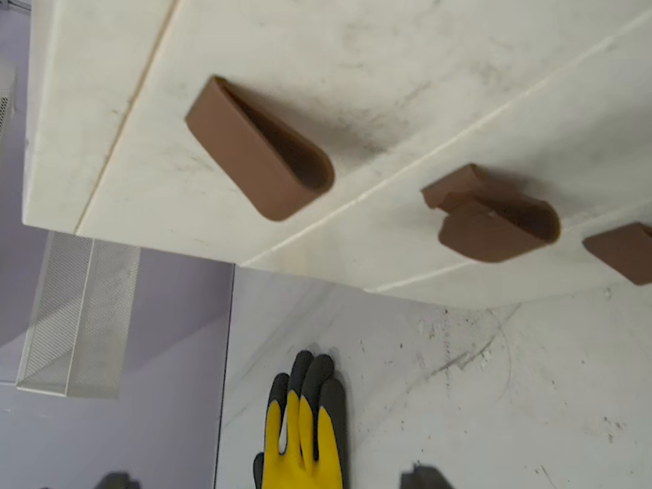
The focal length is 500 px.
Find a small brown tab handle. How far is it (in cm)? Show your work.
Position in the image: (275, 166)
Edges: (192, 107), (314, 199)
Span in the image = √((314 - 192)² + (199 - 107)²) = 153 px
Physical span ≈ 3.5 cm
Distance = focal length · physical span / span in the image = 500 · 3.5 / 153 = 11.4 cm
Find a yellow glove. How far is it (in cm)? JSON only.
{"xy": [296, 476], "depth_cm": 41.1}
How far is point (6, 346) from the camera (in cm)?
59.9
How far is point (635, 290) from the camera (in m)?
0.226
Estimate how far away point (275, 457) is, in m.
0.430
